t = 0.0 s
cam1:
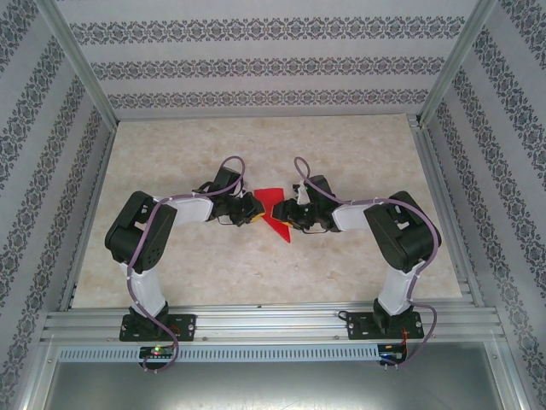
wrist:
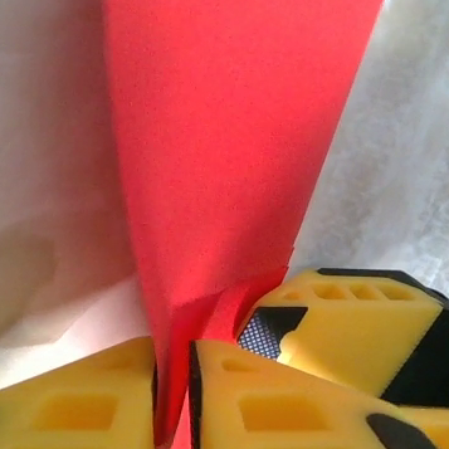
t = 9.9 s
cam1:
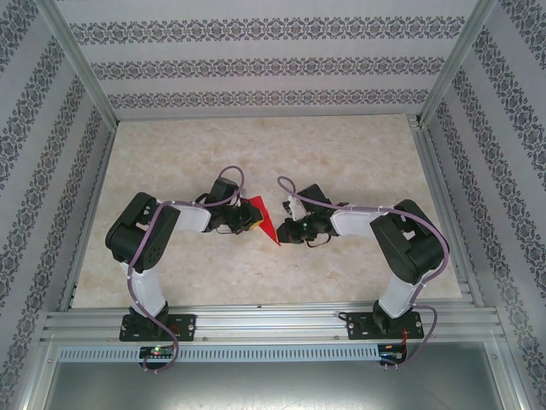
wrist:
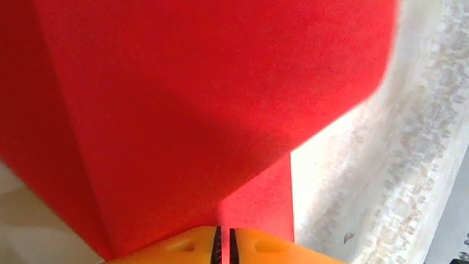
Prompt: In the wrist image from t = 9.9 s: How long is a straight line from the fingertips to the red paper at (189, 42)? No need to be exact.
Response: 5 centimeters

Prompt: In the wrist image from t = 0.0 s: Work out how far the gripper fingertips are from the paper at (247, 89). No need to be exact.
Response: 6 centimeters

